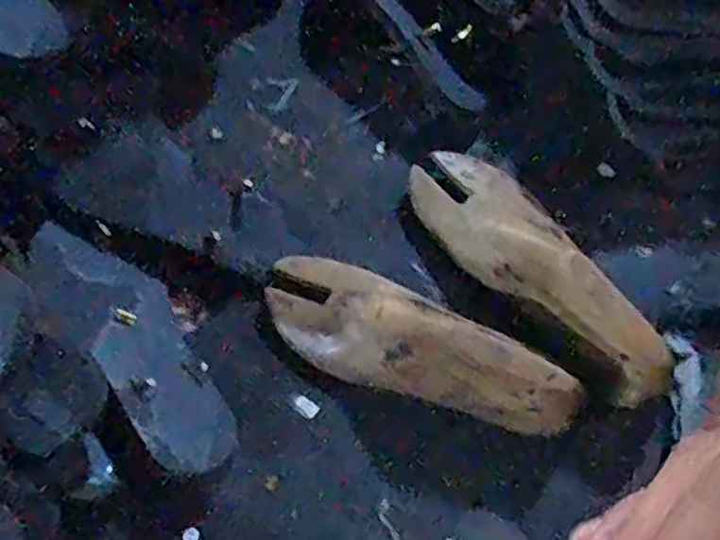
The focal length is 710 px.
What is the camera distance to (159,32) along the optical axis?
0.579 m

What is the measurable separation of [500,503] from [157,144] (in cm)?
38.1

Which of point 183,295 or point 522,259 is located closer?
point 522,259

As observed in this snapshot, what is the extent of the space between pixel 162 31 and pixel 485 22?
26.3cm

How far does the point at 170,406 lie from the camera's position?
0.502 metres

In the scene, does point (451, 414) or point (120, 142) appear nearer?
point (451, 414)

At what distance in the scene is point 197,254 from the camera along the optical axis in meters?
0.553

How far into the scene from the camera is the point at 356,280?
527 mm

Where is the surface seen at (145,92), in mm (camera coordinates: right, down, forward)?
(-176, -145, 582)

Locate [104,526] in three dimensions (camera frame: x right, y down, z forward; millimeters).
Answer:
(-174, 175, 483)

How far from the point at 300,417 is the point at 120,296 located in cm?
16.5

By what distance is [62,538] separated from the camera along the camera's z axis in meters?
0.472

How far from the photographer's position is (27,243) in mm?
531

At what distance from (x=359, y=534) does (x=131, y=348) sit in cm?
20.9

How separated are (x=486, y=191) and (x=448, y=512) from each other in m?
0.236

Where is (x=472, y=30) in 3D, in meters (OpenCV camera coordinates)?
(0.092, -0.196, 0.580)

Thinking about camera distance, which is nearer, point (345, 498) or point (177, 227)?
point (345, 498)

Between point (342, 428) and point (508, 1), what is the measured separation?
361mm

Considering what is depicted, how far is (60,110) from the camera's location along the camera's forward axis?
54.3cm

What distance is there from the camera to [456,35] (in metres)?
0.581

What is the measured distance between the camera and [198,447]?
49.9 cm
